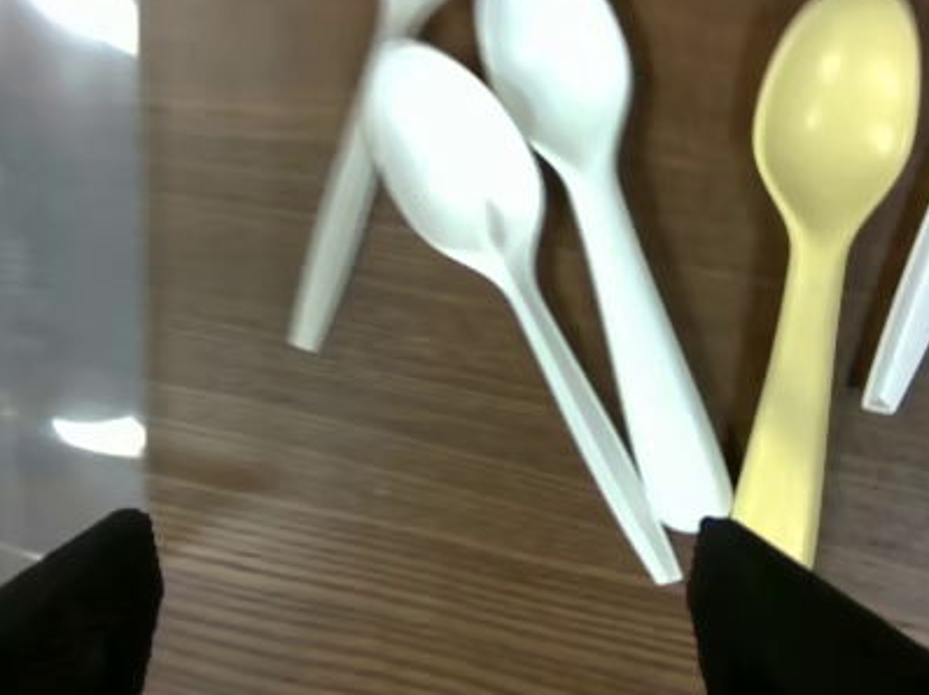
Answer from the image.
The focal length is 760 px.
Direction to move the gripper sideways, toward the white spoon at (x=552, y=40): right.
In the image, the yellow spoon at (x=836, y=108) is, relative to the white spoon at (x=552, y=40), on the right.
